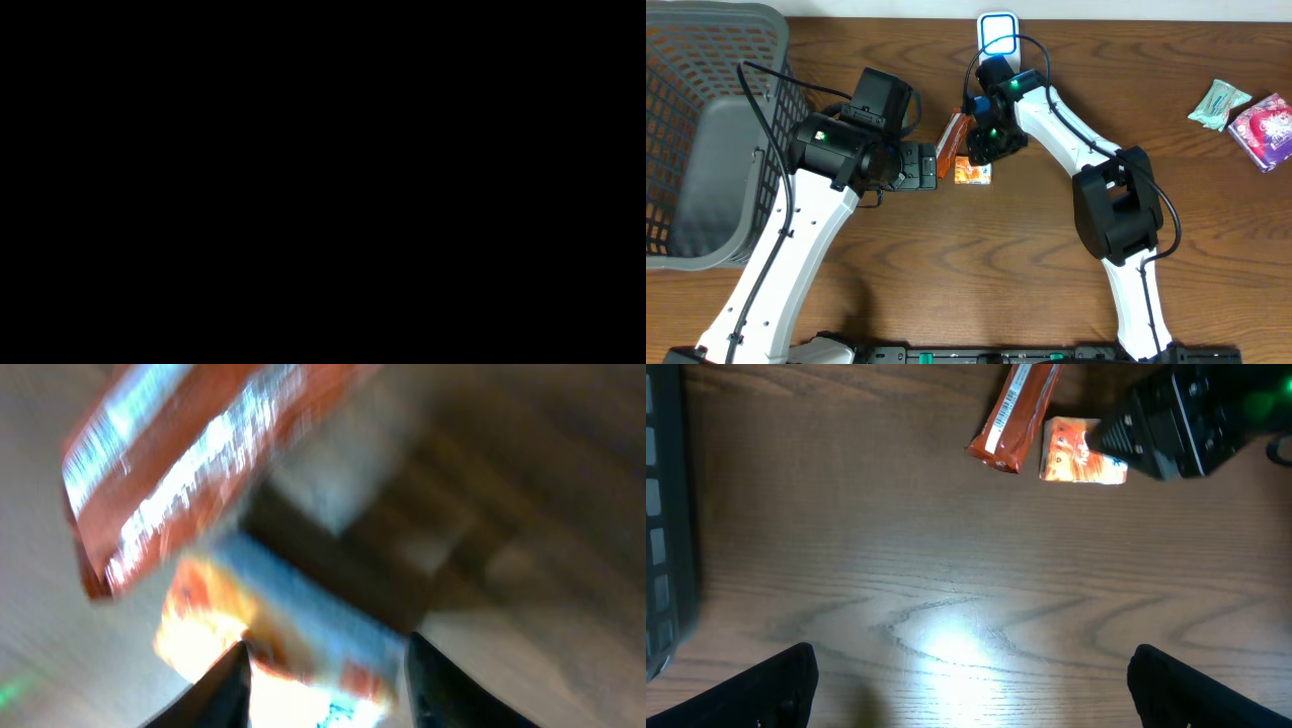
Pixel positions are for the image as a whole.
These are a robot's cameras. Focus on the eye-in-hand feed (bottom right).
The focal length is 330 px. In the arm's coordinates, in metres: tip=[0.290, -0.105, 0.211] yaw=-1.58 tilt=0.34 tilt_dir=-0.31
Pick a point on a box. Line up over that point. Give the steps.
Box: pixel (1075, 453)
Spot straight below the gripper: (947, 549)
Error right in the image: about 0.108 m
Error up in the image: about 0.088 m
Image right, in the arm's axes = (cos(yaw), sin(yaw)) = (cos(-1.58), sin(-1.58)) = (-0.009, -1.000)
Image up, in the arm's axes = (-sin(yaw), cos(yaw)) = (1.000, -0.009)
Move = error right * image right + error up * image up = 0.108 * (-0.009, -1.000) + 0.088 * (1.000, -0.009) = (0.087, -0.109) m
Goal = tip + move = (0.290, -0.105) + (0.087, -0.109) = (0.377, -0.214) m
Length of the move = sqrt(0.087^2 + (-0.109)^2) = 0.139 m
Lined up to begin with (within 0.02 m)? 0.139 >= 0.02, so no
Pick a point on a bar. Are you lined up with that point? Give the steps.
Bar: pixel (1014, 415)
Spot straight below the gripper: (947, 549)
Error right in the image: about 0.055 m
Error up in the image: about 0.119 m
Image right, in the arm's axes = (cos(yaw), sin(yaw)) = (cos(-1.58), sin(-1.58)) = (-0.009, -1.000)
Image up, in the arm's axes = (-sin(yaw), cos(yaw)) = (1.000, -0.009)
Move = error right * image right + error up * image up = 0.055 * (-0.009, -1.000) + 0.119 * (1.000, -0.009) = (0.119, -0.056) m
Goal = tip + move = (0.290, -0.105) + (0.119, -0.056) = (0.409, -0.161) m
Length of the move = sqrt(0.119^2 + (-0.056)^2) = 0.132 m
Lined up (within 0.02 m)? 0.132 >= 0.02, so no
